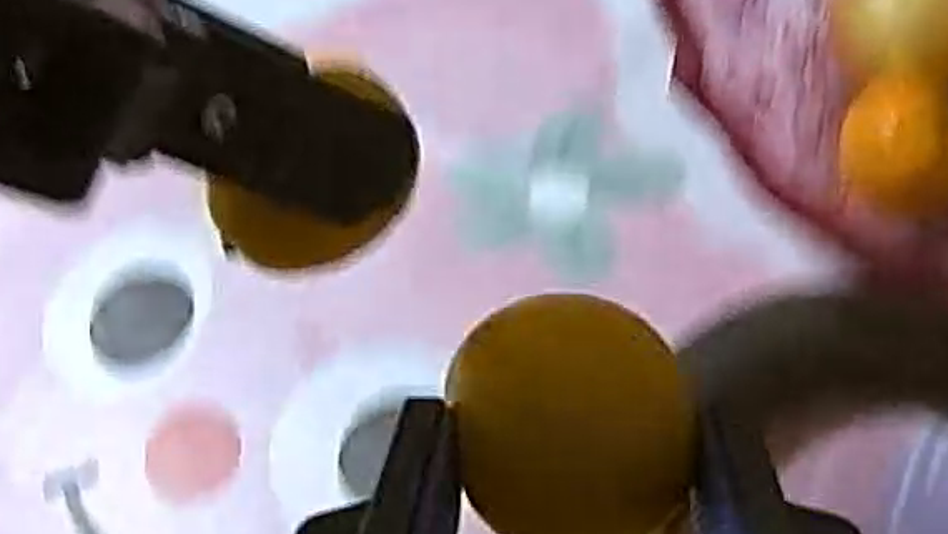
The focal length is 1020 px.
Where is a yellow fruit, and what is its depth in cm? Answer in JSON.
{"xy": [574, 416], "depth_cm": 11.7}
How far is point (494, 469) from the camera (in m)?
0.119
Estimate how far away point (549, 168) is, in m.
0.354
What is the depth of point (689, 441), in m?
0.120
